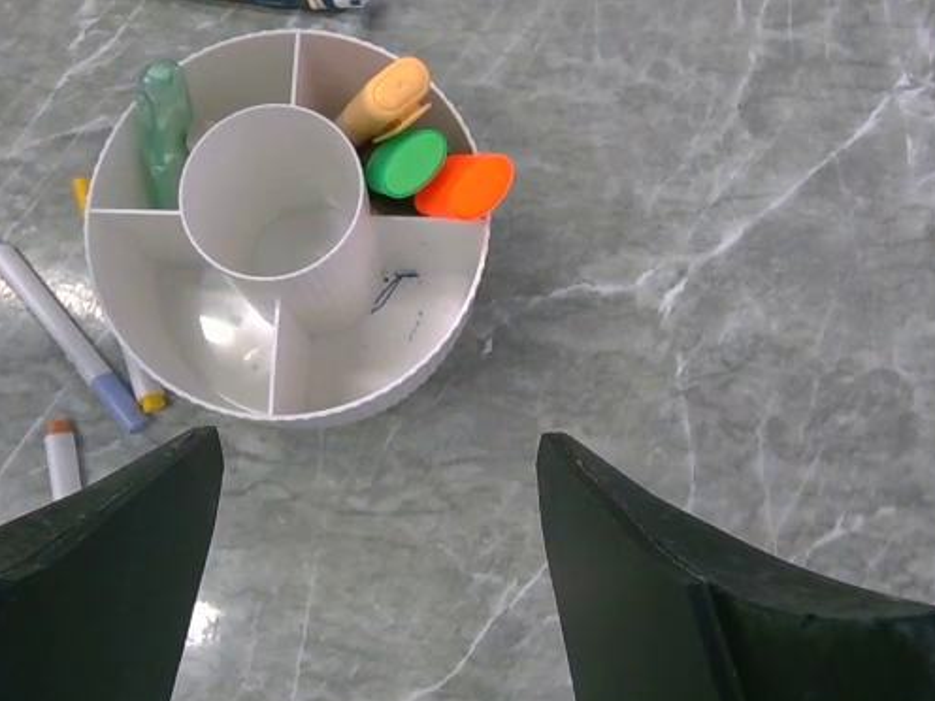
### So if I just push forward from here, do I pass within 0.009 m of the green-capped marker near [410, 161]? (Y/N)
N

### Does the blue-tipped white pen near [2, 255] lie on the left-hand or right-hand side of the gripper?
Left

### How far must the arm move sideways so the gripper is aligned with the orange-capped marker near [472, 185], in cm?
Right by 2.8 cm

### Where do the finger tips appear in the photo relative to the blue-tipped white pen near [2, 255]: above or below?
Below

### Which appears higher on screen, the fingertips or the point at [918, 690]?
The fingertips

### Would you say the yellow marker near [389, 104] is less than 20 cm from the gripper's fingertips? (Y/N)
Y

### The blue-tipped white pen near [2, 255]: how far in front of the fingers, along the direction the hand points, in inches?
7.3 in

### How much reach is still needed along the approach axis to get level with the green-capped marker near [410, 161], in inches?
4.8 in

